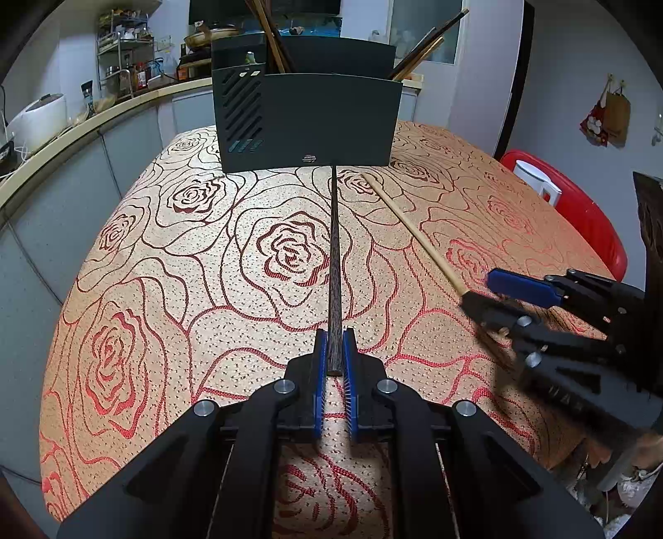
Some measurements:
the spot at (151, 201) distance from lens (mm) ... 226
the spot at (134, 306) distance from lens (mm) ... 135
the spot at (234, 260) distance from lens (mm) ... 170
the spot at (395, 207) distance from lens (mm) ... 231
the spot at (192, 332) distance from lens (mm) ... 129
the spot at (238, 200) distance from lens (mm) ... 225
